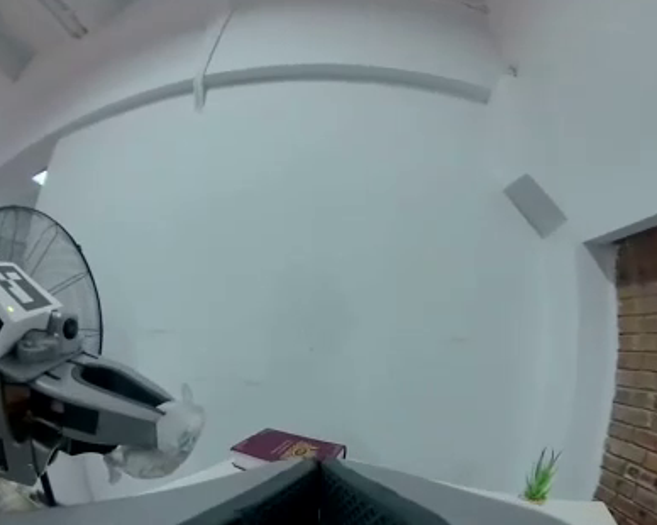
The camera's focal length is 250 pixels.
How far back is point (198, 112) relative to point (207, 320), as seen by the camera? I'd say 27.5 cm.
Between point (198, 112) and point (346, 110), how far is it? roughly 70.2 cm
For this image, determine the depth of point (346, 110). Depth: 110.8 cm.
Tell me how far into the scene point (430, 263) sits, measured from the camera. Somewhere near 91.0 cm.
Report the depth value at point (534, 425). I'd say 71.7 cm.
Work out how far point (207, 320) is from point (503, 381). About 113.9 cm.
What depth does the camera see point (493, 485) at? Point (493, 485) sits about 66.1 cm away.
